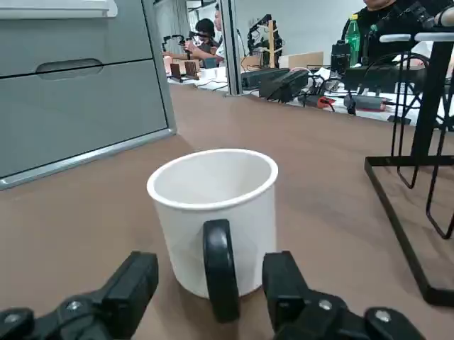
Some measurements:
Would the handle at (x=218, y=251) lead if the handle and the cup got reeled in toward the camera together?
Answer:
Yes.
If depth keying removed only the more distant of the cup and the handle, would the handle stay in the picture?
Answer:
Yes.
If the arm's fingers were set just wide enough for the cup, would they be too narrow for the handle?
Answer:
No.
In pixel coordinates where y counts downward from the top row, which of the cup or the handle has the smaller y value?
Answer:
The cup.
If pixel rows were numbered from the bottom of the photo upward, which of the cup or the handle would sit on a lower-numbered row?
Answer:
The handle.
